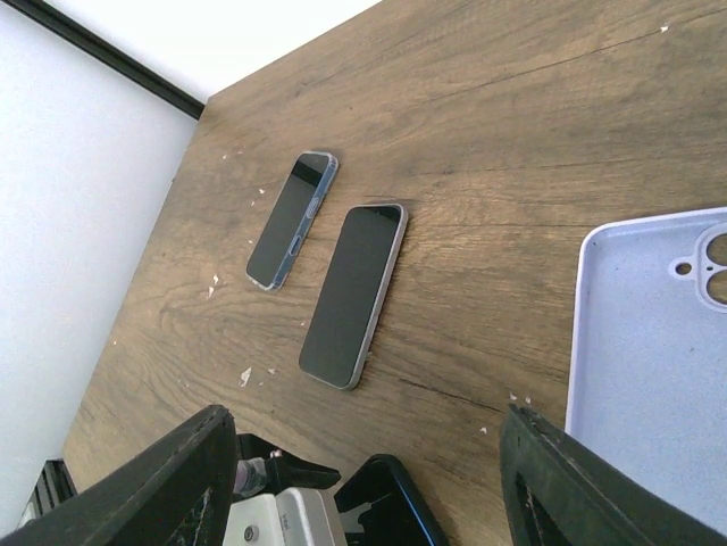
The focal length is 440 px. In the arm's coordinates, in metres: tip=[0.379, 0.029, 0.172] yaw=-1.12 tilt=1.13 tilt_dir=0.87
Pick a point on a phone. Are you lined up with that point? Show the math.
Phone: at (309, 181)
Spot straight below the gripper: (602, 485)
Gap right in the image ~ -0.206 m
Gap up in the image ~ 0.293 m
Image right, in the arm's axes = (cos(yaw), sin(yaw)) = (cos(-1.12), sin(-1.12)) = (0.436, -0.900)
Image up, in the arm's axes = (-sin(yaw), cos(yaw)) = (0.900, 0.436)
Move = gap right * image right + gap up * image up = -0.206 * (0.436, -0.900) + 0.293 * (0.900, 0.436) = (0.174, 0.313) m
New position = tip + move = (0.379, 0.029) + (0.174, 0.313) = (0.553, 0.342) m
Distance to move = sqrt(0.174**2 + 0.313**2) = 0.358 m
Lined up (within 0.02 m)? 0.358 >= 0.02, so no
